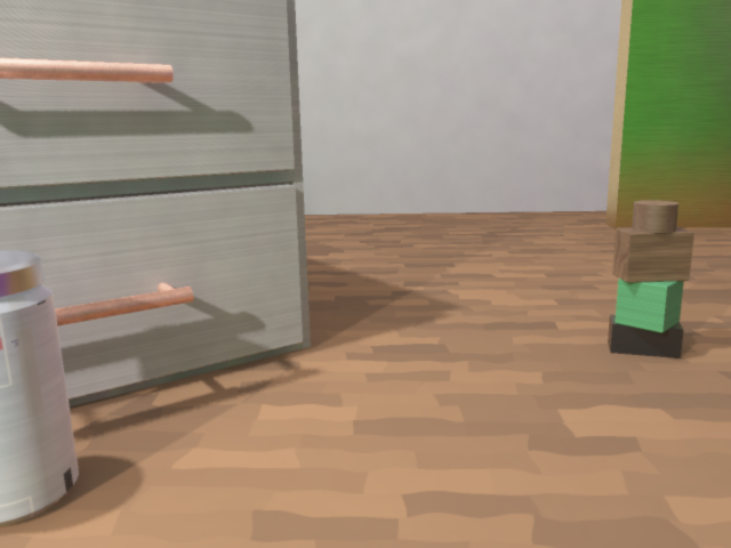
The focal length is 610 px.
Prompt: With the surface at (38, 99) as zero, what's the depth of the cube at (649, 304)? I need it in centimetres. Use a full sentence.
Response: Measured from the camera, the cube at (649, 304) sits behind the surface at (38, 99) by 10.9 centimeters.

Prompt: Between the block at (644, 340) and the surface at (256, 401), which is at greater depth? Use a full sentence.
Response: Between the block at (644, 340) and the surface at (256, 401), the more distant from the lens is the block at (644, 340).

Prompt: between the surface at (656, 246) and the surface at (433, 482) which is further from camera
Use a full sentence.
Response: Seen from the camera, of the surface at (656, 246) and the surface at (433, 482) the further one is the surface at (656, 246).

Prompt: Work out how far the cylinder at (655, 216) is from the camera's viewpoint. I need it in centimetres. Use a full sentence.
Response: Along the camera's viewing axis, the cylinder at (655, 216) is 47.5 centimeters out.

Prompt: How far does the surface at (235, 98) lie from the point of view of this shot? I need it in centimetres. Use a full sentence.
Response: From the viewpoint of this photo, the surface at (235, 98) is 45.0 centimeters away.

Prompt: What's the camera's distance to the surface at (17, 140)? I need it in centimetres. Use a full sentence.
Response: The surface at (17, 140) lies at roughly 37.5 centimeters from the camera.

